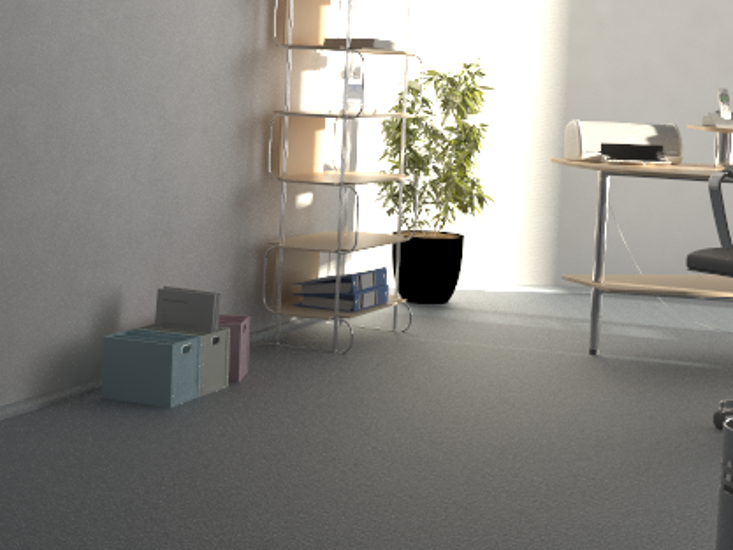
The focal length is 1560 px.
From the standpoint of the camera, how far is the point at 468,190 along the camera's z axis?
23.6ft

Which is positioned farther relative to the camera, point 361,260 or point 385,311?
point 361,260

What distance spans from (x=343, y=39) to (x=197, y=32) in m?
0.74

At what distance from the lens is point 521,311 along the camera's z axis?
700 cm

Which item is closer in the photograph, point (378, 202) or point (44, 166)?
point (44, 166)

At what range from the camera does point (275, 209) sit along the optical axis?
19.9ft

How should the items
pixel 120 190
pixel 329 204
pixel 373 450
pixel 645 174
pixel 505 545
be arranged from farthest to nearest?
pixel 329 204
pixel 645 174
pixel 120 190
pixel 373 450
pixel 505 545

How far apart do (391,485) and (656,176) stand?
2298mm

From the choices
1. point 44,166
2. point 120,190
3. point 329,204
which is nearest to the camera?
point 44,166

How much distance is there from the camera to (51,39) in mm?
4605

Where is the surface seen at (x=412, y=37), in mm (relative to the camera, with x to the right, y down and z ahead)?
(222, -1150, 7499)

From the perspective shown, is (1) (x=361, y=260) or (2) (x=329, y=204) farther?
(1) (x=361, y=260)

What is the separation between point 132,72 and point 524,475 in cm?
189

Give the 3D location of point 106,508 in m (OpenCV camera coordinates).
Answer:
(-0.61, 0.54, 3.68)

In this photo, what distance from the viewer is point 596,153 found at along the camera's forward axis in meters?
6.00

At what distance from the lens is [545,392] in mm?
5232

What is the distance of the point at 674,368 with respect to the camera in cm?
578

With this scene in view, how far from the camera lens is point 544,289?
7.68m

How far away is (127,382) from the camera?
4825mm

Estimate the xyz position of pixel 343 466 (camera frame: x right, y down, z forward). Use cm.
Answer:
(-6, 51, 416)

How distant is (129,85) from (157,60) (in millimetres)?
190

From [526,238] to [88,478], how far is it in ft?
13.4

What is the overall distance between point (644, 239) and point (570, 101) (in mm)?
784
